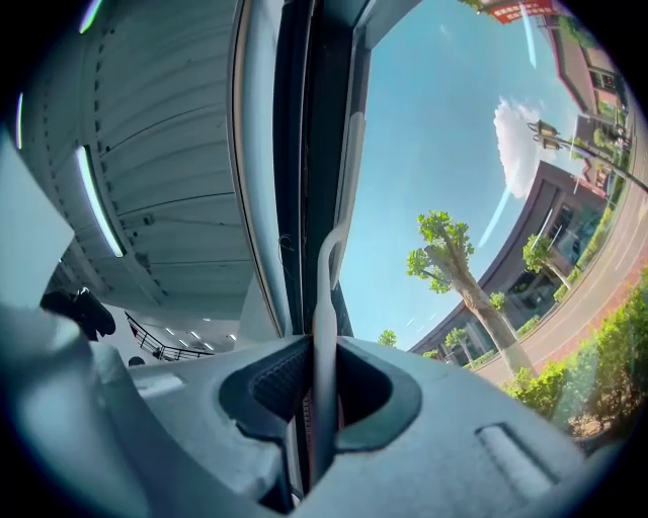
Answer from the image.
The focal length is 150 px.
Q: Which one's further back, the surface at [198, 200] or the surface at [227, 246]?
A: the surface at [227, 246]
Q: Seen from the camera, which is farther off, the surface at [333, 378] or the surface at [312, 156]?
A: the surface at [312, 156]
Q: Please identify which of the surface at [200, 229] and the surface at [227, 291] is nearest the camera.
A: the surface at [200, 229]
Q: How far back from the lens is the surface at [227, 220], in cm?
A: roughly 114.7cm
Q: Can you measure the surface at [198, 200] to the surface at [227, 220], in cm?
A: roughly 29.5cm
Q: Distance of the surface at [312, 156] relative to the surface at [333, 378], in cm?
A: roughly 22.9cm
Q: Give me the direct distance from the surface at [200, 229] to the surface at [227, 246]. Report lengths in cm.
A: roughly 29.3cm
